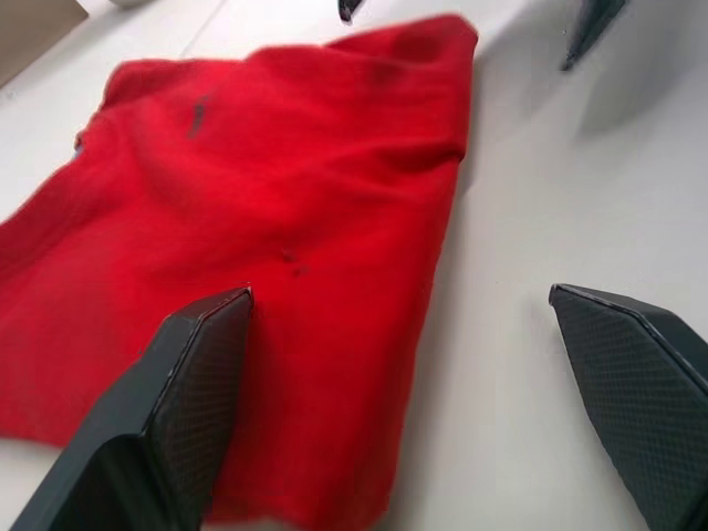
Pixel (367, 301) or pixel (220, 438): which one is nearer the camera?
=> pixel (220, 438)
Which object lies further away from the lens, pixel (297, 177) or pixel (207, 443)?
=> pixel (297, 177)
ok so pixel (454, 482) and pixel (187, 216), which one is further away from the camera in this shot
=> pixel (187, 216)
